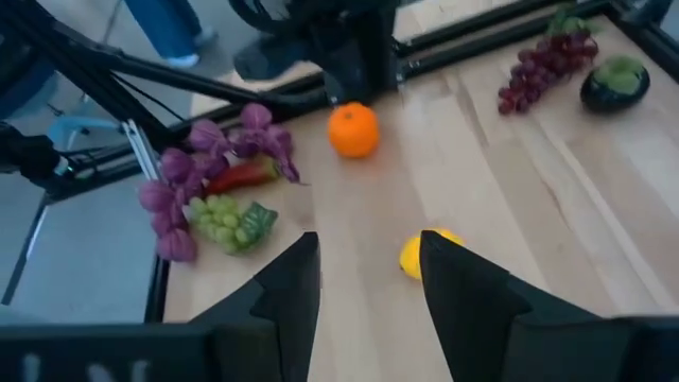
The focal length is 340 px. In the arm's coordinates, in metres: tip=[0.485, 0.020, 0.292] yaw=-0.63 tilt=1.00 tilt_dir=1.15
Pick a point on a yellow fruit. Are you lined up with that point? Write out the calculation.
Yellow fruit: pixel (408, 259)
Going straight down, the gripper lands at: (443, 370)
Offset right in the picture ≈ -0.016 m
Offset up in the picture ≈ 0.103 m
Picture right, in the arm's axes = (cos(yaw), sin(yaw)) = (cos(-0.63), sin(-0.63)) = (0.808, -0.589)
Picture up, in the arm's axes = (-sin(yaw), cos(yaw)) = (0.589, 0.808)
Move = offset right × picture right + offset up × picture up = -0.016 × (0.808, -0.589) + 0.103 × (0.589, 0.808) = (0.048, 0.093) m
Target = tip + move = (0.485, 0.020) + (0.048, 0.093) = (0.533, 0.113) m
Length of the move = √(0.048² + 0.093²) = 0.105 m
Lined up (within 0.02 m)? 0.105 ≥ 0.02, so no
